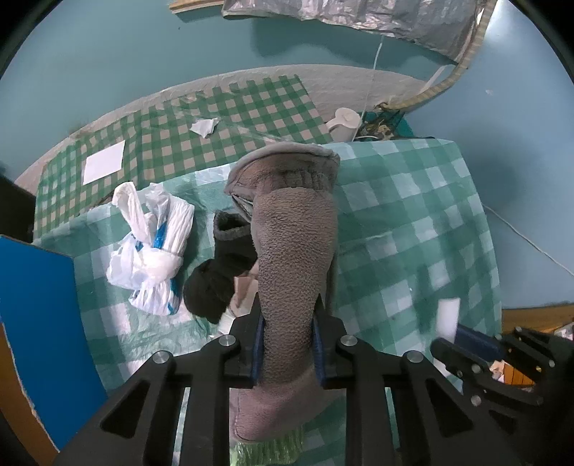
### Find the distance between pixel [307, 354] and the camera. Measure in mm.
96 millimeters.

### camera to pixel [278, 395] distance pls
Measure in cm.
9.2 centimeters.

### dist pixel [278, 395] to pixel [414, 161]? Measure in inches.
11.4 inches.

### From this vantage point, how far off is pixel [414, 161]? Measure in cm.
23.8 centimeters.

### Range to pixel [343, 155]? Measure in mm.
224 millimeters.

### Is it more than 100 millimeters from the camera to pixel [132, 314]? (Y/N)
Y.

